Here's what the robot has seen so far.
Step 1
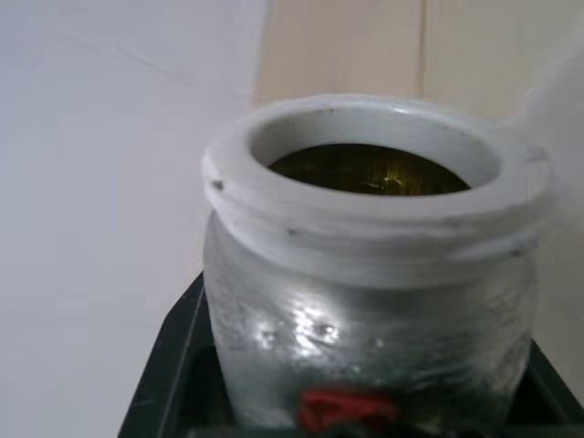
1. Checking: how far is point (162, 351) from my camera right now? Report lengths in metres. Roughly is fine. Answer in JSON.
{"result_m": 0.06}
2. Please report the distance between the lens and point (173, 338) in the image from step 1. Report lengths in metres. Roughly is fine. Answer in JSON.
{"result_m": 0.06}
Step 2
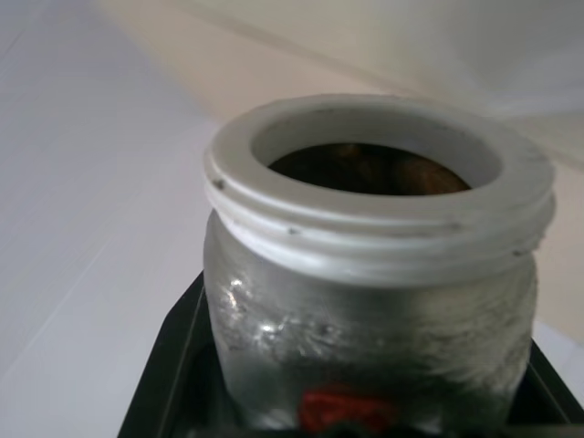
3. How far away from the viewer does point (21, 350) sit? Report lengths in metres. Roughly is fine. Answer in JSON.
{"result_m": 0.63}
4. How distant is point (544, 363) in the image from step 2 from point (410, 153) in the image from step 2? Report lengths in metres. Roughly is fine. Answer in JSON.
{"result_m": 0.05}
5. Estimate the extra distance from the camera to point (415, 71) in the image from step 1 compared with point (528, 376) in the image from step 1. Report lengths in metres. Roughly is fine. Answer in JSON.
{"result_m": 0.18}
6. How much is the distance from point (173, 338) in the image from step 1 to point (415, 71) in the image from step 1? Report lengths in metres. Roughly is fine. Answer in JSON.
{"result_m": 0.25}
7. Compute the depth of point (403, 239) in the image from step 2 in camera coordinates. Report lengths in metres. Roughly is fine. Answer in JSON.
{"result_m": 0.08}
